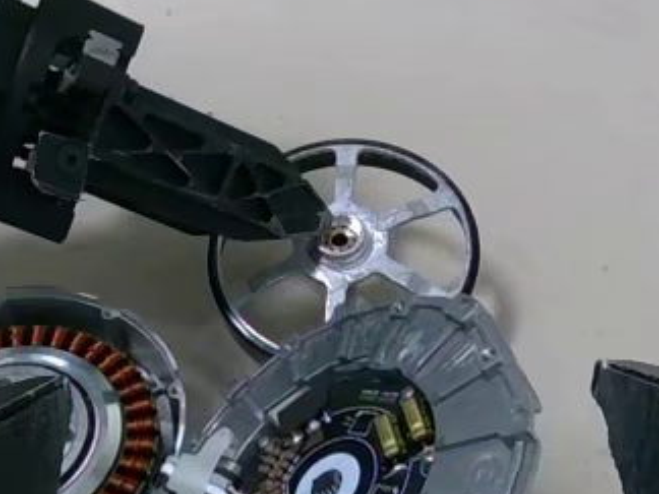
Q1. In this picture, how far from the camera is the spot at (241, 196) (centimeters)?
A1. ~21.4cm

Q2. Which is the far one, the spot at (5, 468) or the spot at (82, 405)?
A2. the spot at (82, 405)

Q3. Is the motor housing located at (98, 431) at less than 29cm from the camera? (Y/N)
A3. Y

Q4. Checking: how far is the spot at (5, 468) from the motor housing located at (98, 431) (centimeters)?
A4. ~12.4cm

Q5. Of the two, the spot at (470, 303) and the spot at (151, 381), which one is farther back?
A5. the spot at (151, 381)

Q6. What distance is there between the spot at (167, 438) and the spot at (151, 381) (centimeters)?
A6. ~1.9cm

